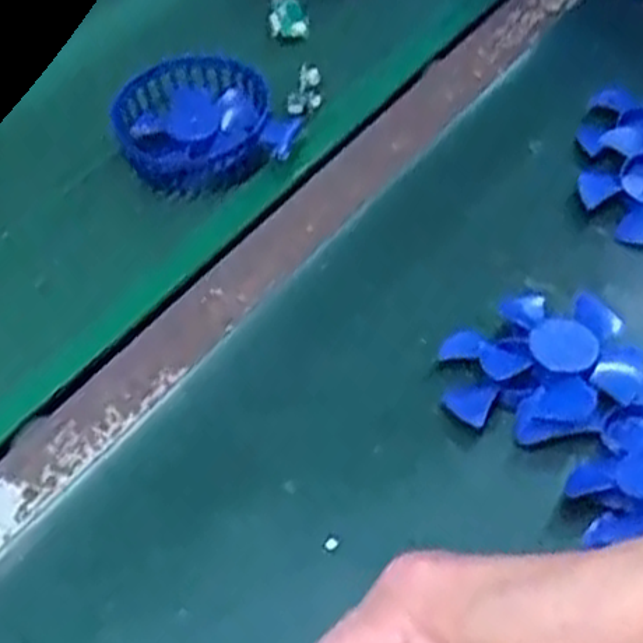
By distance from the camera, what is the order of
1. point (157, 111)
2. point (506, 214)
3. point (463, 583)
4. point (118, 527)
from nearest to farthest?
point (463, 583)
point (118, 527)
point (506, 214)
point (157, 111)

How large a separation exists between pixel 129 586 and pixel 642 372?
0.798ft

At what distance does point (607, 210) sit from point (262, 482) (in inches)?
8.98

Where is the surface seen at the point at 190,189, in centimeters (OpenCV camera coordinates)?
(-7.2, -7.3, 56.8)

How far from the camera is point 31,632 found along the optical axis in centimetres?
41.3

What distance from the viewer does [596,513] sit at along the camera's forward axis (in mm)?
435

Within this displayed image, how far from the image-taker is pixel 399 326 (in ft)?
1.629

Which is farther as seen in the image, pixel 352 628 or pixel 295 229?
pixel 295 229

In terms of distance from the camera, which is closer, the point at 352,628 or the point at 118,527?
the point at 352,628

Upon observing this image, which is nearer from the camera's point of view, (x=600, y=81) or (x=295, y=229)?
(x=295, y=229)

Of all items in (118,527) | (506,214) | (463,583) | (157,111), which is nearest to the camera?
(463,583)

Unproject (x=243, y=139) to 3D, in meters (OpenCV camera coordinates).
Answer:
(-0.042, -0.099, 0.558)

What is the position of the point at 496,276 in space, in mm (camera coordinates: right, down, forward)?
(88, -23, 515)

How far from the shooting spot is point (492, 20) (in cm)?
63.5

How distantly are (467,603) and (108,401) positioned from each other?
0.796ft

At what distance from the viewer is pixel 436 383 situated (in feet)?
1.579

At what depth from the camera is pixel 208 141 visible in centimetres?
56.5

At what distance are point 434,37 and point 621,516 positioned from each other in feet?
1.164

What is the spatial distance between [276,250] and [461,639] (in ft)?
0.926

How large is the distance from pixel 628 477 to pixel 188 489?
7.36 inches

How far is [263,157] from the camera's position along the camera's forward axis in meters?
0.566

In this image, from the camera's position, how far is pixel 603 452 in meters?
0.443

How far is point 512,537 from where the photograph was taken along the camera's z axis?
1.443 feet
